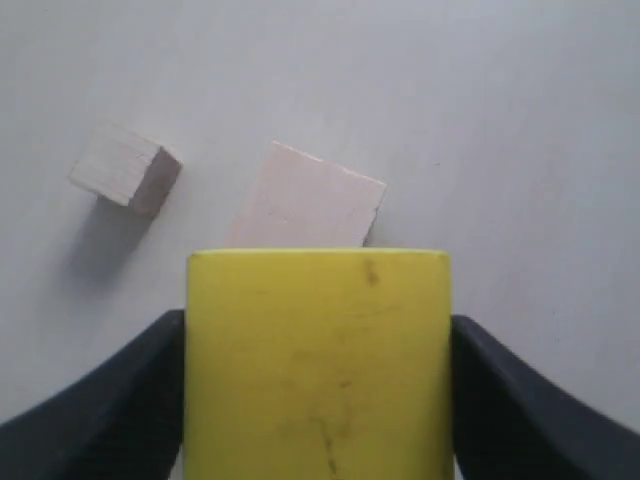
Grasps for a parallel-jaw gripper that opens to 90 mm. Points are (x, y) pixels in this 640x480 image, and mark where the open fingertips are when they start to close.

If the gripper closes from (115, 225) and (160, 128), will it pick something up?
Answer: Yes

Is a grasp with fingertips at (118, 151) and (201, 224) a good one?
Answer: No

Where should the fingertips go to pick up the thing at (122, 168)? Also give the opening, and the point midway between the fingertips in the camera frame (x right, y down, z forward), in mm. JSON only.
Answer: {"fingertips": [[114, 215], [153, 135]], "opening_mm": 66, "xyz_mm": [-137, -32, 369]}

